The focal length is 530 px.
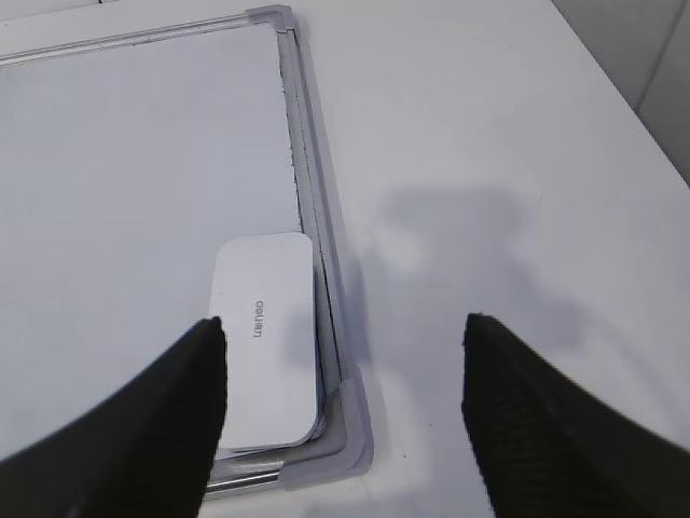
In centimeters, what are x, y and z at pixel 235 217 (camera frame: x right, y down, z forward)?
(-8.1, -1.6, 38.1)

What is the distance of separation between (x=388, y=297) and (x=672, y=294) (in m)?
0.173

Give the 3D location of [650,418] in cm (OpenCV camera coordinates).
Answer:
(16.2, 9.6, 28.6)

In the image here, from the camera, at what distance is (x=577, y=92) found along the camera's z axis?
442 mm

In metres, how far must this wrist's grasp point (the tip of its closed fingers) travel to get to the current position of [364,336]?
0.208

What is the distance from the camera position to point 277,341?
289 millimetres

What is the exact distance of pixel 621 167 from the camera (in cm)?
39.0

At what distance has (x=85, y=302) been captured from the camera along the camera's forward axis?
349 millimetres

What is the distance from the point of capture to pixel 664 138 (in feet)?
1.603

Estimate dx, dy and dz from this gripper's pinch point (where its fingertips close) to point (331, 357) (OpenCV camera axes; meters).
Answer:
(-0.008, 0.043, 0.186)

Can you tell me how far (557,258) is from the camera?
0.349 m

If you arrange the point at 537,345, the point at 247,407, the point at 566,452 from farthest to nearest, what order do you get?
the point at 537,345 > the point at 247,407 > the point at 566,452

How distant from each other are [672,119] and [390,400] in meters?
0.375

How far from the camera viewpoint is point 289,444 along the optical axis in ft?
0.850

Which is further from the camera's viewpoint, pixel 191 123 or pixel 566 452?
pixel 191 123

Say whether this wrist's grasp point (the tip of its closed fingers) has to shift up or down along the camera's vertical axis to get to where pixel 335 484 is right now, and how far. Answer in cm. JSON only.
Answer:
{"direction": "down", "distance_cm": 10.2}

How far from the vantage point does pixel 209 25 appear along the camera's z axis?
0.535 metres

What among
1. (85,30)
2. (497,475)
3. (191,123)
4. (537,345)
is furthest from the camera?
(85,30)

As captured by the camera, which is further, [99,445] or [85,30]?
[85,30]

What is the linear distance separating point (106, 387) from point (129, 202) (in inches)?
5.71

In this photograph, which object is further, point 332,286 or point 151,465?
point 332,286

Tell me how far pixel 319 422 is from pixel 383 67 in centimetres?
32.8

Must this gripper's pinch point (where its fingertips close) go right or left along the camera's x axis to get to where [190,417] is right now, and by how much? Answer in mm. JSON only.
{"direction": "left", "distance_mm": 27}

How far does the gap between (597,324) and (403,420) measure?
0.431 feet

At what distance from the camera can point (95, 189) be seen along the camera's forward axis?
41.0 cm

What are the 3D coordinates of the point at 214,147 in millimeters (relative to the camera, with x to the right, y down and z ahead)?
(-108, -74, 428)

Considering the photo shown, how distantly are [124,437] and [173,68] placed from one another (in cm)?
48.3
